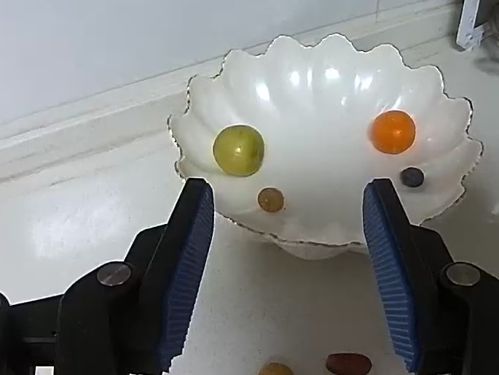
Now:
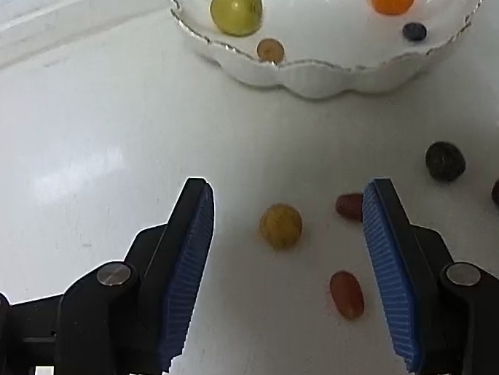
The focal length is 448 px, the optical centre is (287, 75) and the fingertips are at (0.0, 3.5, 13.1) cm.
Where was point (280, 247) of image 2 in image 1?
out of view
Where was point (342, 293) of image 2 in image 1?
out of view
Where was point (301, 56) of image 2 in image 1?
[300, 207]
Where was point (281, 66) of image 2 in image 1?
[280, 219]
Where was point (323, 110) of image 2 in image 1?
[320, 272]
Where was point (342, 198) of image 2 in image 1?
[332, 357]
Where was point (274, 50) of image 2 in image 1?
[274, 201]
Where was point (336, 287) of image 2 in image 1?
out of view
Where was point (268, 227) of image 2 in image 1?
out of view
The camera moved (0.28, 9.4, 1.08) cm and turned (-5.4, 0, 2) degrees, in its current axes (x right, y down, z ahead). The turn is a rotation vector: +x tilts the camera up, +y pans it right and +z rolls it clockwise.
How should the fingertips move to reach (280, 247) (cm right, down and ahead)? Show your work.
In image 1: out of view, so can't triangulate
Depth by eye ~ 26.3 cm
Right of the camera ~ -0.4 cm
Down from the camera ~ 10.6 cm
Offset = (right, down, depth) - fingertips = (-0.4, 10.6, 26.3) - (0.0, 3.5, 13.1) = (-0.4, 7.1, 13.2) cm
Is that point where the fingertips would close? no
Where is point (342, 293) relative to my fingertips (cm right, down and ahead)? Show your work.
In image 1: out of view, so can't triangulate
Depth by eye ~ 22.7 cm
Right of the camera ~ 3.1 cm
Down from the camera ~ 12.1 cm
Offset = (right, down, depth) - fingertips = (3.1, 12.1, 22.7) - (0.0, 3.5, 13.1) = (3.1, 8.6, 9.6) cm
Is that point where the fingertips would close? no
